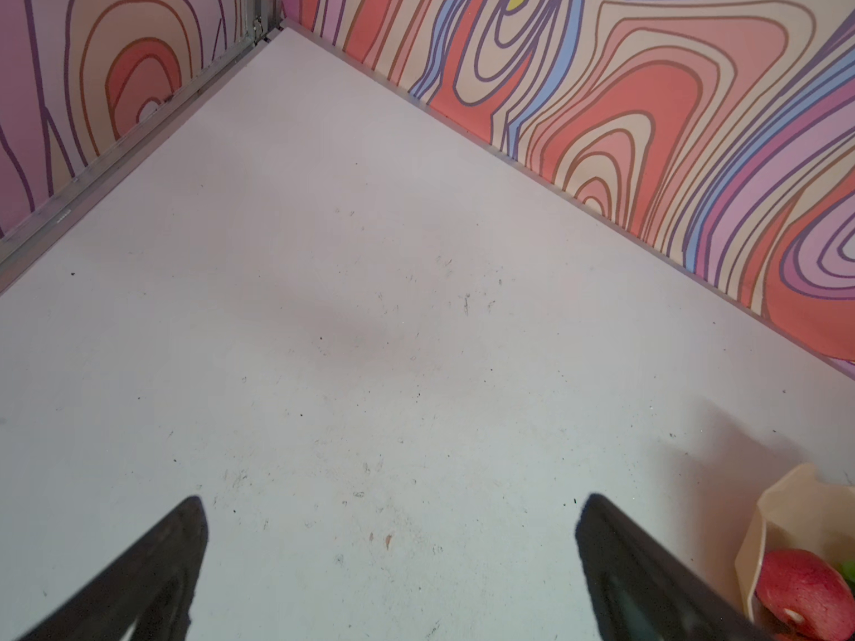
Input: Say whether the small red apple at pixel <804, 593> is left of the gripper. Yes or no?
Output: no
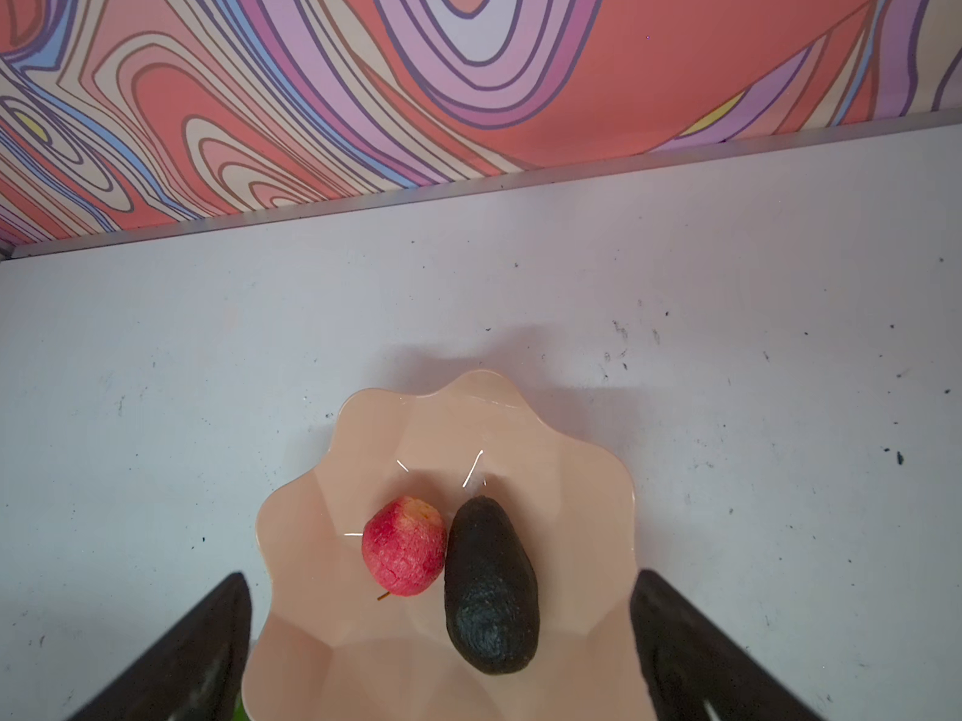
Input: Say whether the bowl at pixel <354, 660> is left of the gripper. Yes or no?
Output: yes
